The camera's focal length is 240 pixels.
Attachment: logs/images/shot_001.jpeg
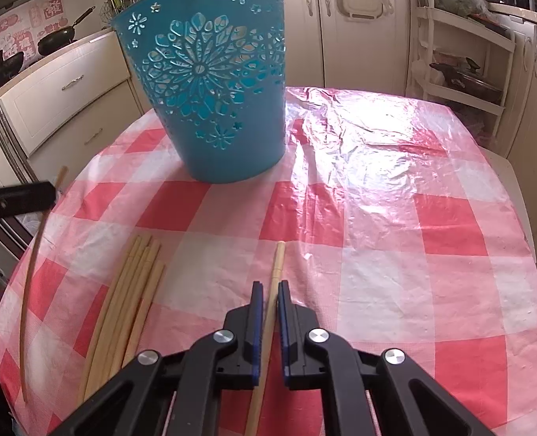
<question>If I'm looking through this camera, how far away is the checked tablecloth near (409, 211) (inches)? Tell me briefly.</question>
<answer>6.0 in, roughly.</answer>
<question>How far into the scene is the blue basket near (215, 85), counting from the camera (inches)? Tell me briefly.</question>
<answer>I'd say 5.3 in.</answer>
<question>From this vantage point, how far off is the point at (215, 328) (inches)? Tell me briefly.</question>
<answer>It's 4.7 in away.</answer>
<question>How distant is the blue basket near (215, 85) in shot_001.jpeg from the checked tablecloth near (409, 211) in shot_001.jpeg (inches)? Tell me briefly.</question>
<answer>Around 6.2 in, point to point.</answer>
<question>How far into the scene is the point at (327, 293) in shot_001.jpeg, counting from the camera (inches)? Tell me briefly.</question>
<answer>I'd estimate 4.9 in.</answer>
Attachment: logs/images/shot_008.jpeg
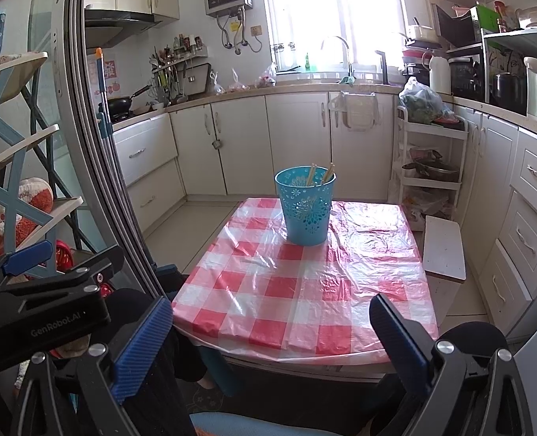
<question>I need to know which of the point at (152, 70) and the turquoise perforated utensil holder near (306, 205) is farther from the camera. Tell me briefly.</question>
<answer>The more distant is the point at (152, 70).</answer>
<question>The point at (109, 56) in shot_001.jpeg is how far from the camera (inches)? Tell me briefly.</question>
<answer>Roughly 35.1 in from the viewpoint.</answer>
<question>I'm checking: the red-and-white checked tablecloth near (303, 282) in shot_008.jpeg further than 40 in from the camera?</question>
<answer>No</answer>
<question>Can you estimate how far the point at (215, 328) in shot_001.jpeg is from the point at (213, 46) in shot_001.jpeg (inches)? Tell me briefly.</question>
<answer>Best guess: 6.3 in.</answer>
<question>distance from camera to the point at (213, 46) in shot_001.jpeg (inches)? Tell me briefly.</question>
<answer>4.5 in.</answer>
